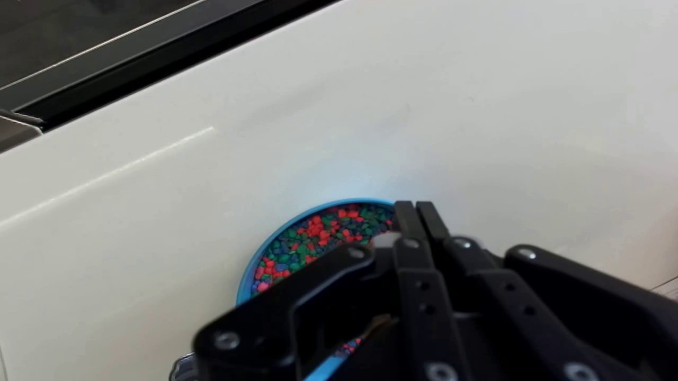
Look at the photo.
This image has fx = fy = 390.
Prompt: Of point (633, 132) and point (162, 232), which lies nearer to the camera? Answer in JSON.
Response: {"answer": "point (162, 232)"}

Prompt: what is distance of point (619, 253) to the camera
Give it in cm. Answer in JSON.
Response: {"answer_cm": 46.5}

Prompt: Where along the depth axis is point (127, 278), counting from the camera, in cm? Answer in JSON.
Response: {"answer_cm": 32.4}

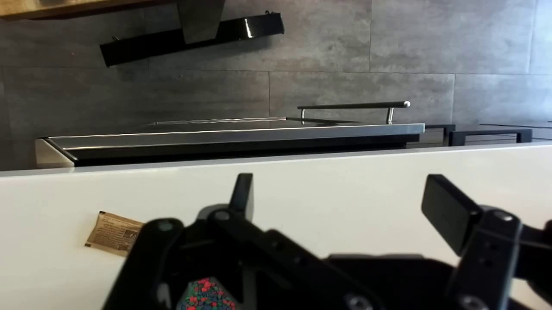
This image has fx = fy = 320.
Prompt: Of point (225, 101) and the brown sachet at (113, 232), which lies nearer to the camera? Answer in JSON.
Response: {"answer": "brown sachet at (113, 232)"}

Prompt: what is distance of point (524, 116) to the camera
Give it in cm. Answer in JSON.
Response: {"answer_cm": 165.7}

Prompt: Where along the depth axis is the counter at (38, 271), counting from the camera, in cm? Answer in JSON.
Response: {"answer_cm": 39.4}

